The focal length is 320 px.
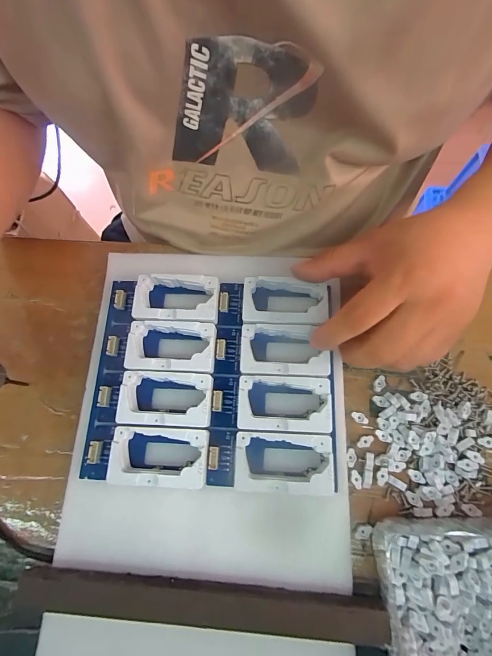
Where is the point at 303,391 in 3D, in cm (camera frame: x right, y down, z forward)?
(4.5, 5.0, 25.4)

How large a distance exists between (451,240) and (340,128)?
10.4 cm

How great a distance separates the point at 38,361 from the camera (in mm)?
287

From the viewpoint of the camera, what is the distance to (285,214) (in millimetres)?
258

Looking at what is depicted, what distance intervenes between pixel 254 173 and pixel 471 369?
0.237 meters

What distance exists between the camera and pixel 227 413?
0.250 m

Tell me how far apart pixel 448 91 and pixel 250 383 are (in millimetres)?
220

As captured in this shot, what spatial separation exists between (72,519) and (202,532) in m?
0.097

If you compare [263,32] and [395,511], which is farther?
[395,511]

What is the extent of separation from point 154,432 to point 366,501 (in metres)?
0.167

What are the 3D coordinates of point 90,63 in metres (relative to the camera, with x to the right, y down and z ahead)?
(-0.091, -0.155, 0.188)

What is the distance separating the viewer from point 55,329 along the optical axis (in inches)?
11.62

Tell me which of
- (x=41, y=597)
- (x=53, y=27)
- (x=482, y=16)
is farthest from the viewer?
(x=41, y=597)

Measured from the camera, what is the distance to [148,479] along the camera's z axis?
0.226m

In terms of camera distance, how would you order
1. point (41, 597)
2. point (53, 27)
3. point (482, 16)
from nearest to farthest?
point (482, 16)
point (53, 27)
point (41, 597)

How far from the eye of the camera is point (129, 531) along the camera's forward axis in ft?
0.787

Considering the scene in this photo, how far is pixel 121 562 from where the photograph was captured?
0.778 ft

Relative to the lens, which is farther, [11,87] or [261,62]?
[11,87]

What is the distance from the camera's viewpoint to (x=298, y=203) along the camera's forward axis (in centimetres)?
25.2

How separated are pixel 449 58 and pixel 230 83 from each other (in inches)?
4.85

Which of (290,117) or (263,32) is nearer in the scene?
(263,32)

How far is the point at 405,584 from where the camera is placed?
20.5cm

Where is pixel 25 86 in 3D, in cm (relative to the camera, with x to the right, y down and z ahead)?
(-15.3, -16.7, 22.2)
